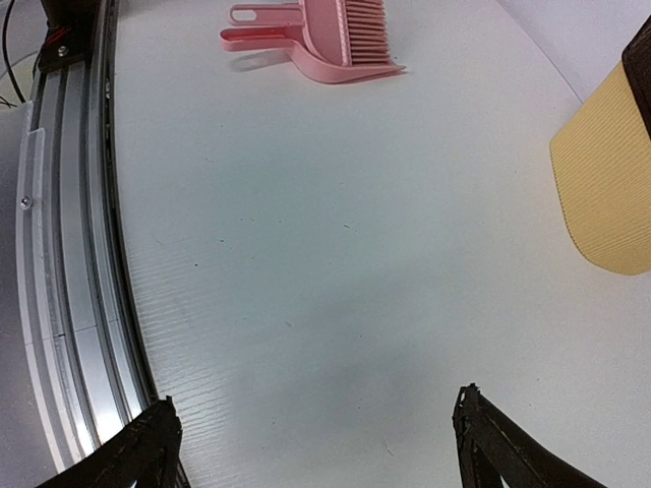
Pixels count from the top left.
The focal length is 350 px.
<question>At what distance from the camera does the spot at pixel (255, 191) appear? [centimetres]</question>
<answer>28.9</answer>
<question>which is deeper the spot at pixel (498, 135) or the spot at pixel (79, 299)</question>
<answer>spot at pixel (498, 135)</answer>
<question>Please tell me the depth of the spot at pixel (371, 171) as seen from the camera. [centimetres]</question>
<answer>31.6</answer>
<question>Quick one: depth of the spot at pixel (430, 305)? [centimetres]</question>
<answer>27.9</answer>
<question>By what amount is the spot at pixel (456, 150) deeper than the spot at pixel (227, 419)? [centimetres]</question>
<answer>12.5</answer>
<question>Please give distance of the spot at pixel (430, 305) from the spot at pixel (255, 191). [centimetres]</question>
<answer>17.5</answer>
